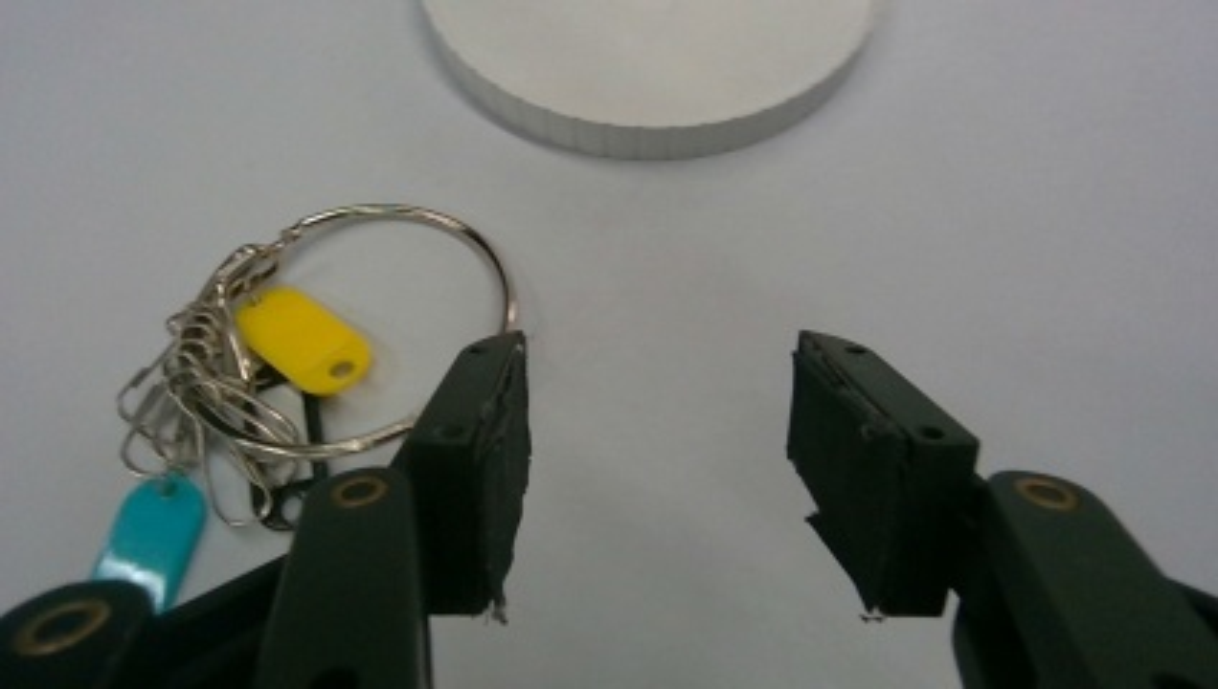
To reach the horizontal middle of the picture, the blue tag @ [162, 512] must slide right.
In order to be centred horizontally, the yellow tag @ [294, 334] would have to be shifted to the right.
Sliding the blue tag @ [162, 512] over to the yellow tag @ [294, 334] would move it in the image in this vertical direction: up.
